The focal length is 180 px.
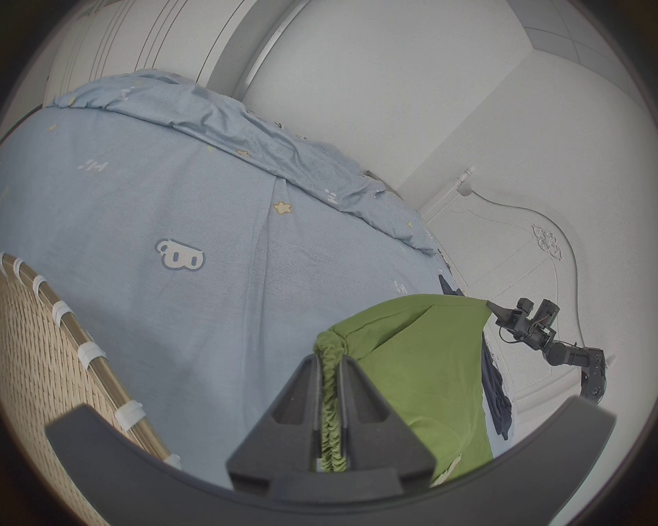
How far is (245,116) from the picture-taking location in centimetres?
34.0

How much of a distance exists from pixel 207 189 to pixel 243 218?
0.075 m

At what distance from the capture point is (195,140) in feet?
0.889

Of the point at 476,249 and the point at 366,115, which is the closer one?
the point at 476,249

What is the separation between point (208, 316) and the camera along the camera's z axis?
133 millimetres

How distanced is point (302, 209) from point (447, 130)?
1.777 m

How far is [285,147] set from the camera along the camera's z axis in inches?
14.84

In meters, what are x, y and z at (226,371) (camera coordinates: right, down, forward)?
(-0.081, 0.086, 0.116)

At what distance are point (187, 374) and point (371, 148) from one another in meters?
1.650

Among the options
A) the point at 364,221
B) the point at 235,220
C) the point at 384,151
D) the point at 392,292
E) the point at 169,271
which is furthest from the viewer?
the point at 384,151

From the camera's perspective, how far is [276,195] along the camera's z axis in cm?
31.4

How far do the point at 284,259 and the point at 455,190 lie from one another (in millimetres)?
1337

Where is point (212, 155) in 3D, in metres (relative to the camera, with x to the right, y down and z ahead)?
(-0.225, -0.210, 0.276)

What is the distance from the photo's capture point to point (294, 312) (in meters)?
0.191

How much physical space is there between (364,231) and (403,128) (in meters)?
1.353

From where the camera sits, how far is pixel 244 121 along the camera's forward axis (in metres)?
0.332

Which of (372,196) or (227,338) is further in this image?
(372,196)

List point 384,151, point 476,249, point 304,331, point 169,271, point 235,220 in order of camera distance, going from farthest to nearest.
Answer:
point 384,151
point 476,249
point 235,220
point 304,331
point 169,271

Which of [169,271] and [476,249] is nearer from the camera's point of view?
[169,271]

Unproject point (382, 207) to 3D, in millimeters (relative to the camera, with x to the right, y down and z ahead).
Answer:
(179, -187, 563)

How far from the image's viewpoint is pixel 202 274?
0.151 metres

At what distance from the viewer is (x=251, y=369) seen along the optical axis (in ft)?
0.422

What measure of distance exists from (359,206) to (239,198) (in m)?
0.331
